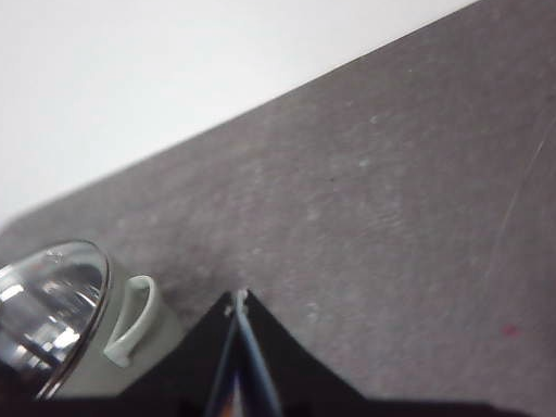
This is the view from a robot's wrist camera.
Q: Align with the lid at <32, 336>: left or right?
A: left
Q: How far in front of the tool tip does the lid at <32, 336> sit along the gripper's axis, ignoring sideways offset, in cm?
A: 30.0
